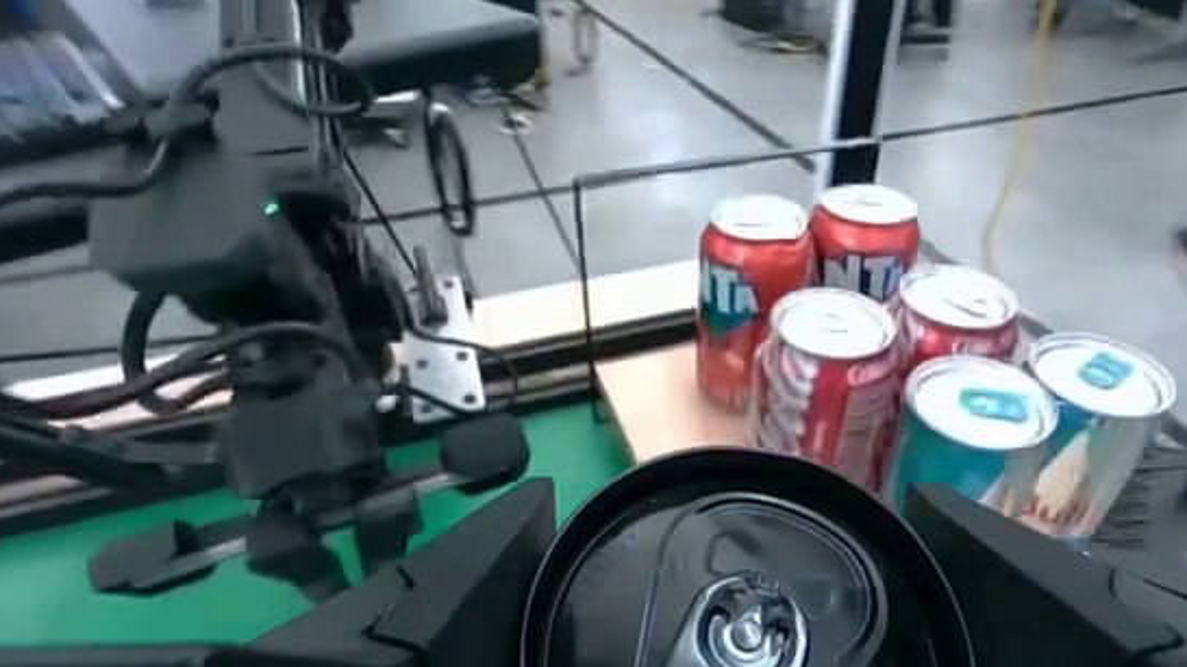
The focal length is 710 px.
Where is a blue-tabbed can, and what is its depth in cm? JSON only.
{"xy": [977, 422], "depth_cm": 25.7}
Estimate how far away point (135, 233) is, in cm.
25.1
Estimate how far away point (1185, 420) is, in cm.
182.0
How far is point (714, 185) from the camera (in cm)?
291.0
